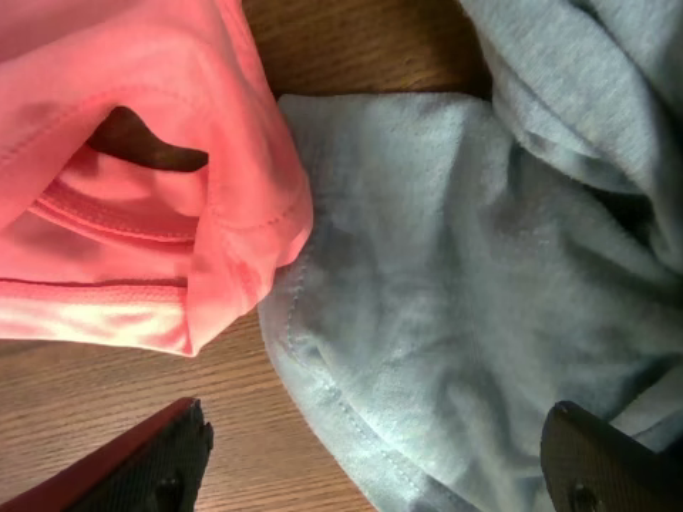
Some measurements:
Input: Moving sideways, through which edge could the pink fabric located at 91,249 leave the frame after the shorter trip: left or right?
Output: left
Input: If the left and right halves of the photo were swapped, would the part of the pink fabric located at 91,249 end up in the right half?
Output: yes
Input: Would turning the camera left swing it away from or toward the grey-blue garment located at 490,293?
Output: away from
